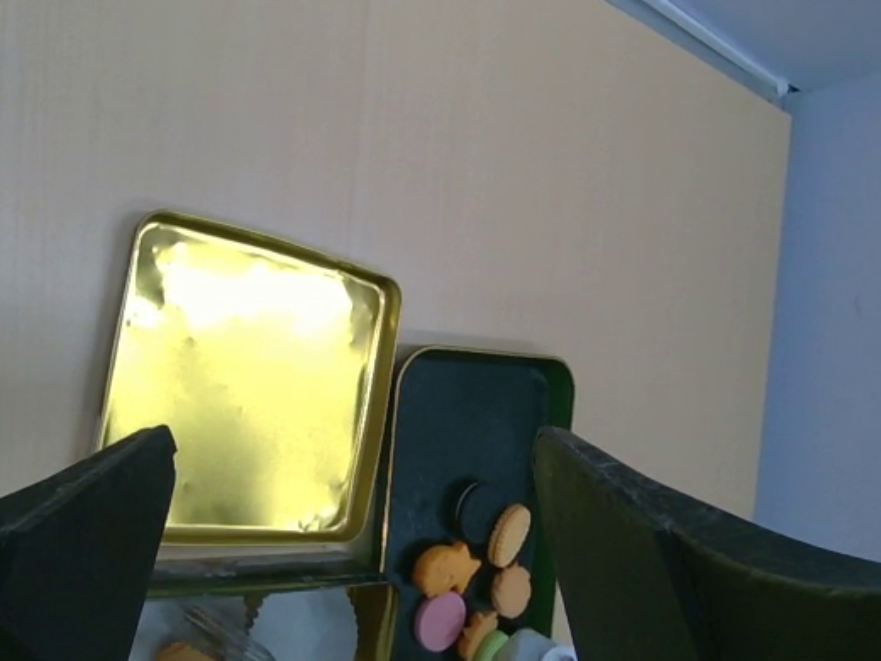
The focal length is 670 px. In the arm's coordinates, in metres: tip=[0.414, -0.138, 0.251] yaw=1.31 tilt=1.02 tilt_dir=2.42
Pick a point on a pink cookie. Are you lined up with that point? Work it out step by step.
Pink cookie: pixel (439, 619)
Where the gripper would land, going straight down: (102, 390)
Error right in the image: about 0.227 m
Error up in the image: about -0.174 m
Image right, in the arm's axes = (cos(yaw), sin(yaw)) = (cos(1.31), sin(1.31)) = (0.258, 0.966)
Image up, in the arm's axes = (-sin(yaw), cos(yaw)) = (-0.966, 0.258)
Move = error right * image right + error up * image up = 0.227 * (0.258, 0.966) + (-0.174) * (-0.966, 0.258) = (0.227, 0.174) m
Goal = tip + move = (0.414, -0.138) + (0.227, 0.174) = (0.641, 0.036) m
Distance to move = sqrt(0.227^2 + 0.174^2) = 0.286 m
Lined up (within 0.02 m)? 0.286 >= 0.02, so no
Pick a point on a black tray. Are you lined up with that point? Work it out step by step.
Black tray: pixel (470, 409)
Where the gripper would land, going straight down: (102, 390)
Error right in the image: about 0.259 m
Error up in the image: about -0.025 m
Image right, in the arm's axes = (cos(yaw), sin(yaw)) = (cos(1.31), sin(1.31)) = (0.258, 0.966)
Image up, in the arm's axes = (-sin(yaw), cos(yaw)) = (-0.966, 0.258)
Move = error right * image right + error up * image up = 0.259 * (0.258, 0.966) + (-0.025) * (-0.966, 0.258) = (0.091, 0.244) m
Goal = tip + move = (0.414, -0.138) + (0.091, 0.244) = (0.505, 0.106) m
Distance to move = sqrt(0.091^2 + 0.244^2) = 0.260 m
Lined up (within 0.02 m)? 0.260 >= 0.02, so no
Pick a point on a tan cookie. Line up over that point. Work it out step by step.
Tan cookie: pixel (448, 568)
Where the gripper would land, going straight down: (102, 390)
Error right in the image: about 0.227 m
Error up in the image: about -0.135 m
Image right, in the arm's axes = (cos(yaw), sin(yaw)) = (cos(1.31), sin(1.31)) = (0.258, 0.966)
Image up, in the arm's axes = (-sin(yaw), cos(yaw)) = (-0.966, 0.258)
Move = error right * image right + error up * image up = 0.227 * (0.258, 0.966) + (-0.135) * (-0.966, 0.258) = (0.189, 0.184) m
Goal = tip + move = (0.414, -0.138) + (0.189, 0.184) = (0.603, 0.046) m
Distance to move = sqrt(0.189^2 + 0.184^2) = 0.264 m
Already lined up (within 0.02 m)? 0.264 >= 0.02, so no
